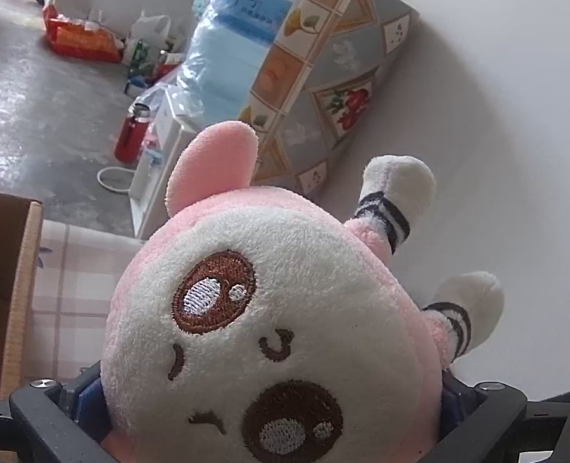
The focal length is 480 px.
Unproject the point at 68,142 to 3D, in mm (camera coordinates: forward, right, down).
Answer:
(1357, -672, -281)

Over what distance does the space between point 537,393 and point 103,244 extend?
0.502 m

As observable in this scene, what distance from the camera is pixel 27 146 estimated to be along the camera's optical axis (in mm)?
1245

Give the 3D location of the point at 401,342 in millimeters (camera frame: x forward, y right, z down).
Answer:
(91, 23, 22)

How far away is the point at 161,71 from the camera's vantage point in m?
1.954

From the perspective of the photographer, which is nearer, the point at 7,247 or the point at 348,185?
the point at 7,247

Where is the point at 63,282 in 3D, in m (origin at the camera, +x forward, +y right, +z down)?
(0.402, -0.203, 0.046)

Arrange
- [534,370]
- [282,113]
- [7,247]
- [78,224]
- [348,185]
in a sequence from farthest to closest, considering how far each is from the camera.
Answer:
1. [78,224]
2. [348,185]
3. [282,113]
4. [534,370]
5. [7,247]

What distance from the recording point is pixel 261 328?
0.090m

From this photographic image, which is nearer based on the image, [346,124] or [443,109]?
[443,109]

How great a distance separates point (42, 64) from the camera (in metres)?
1.723

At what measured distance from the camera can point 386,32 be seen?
0.663m

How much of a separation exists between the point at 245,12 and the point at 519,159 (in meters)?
0.595

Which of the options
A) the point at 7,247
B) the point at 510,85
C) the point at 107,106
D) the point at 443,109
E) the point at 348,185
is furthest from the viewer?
the point at 107,106

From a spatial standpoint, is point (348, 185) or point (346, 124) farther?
point (348, 185)

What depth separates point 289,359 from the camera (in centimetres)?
9.0

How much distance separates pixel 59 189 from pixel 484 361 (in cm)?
109.3

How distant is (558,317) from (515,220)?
0.444 feet

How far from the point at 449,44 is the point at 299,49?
240 millimetres

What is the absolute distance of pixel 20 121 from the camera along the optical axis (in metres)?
1.321

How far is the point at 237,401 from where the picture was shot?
0.090 meters

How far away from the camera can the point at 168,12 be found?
6.858 ft

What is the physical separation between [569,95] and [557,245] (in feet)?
0.612
